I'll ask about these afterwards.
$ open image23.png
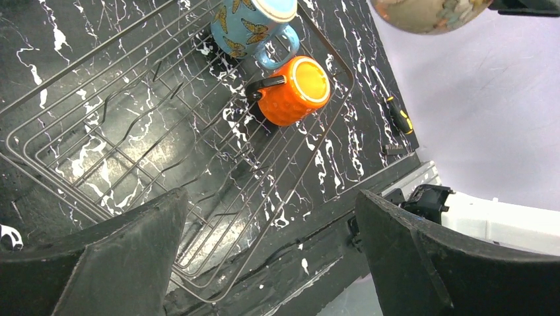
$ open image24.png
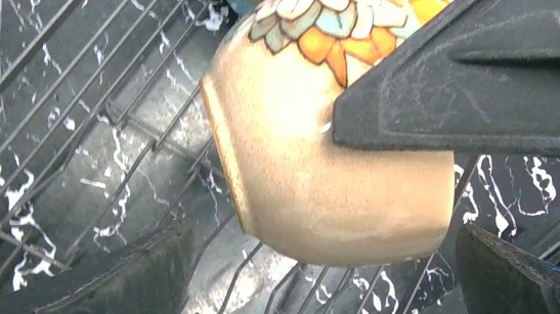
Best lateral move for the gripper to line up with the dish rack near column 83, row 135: left.
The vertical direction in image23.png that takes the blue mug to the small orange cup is down.
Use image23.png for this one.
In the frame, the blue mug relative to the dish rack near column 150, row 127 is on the right.
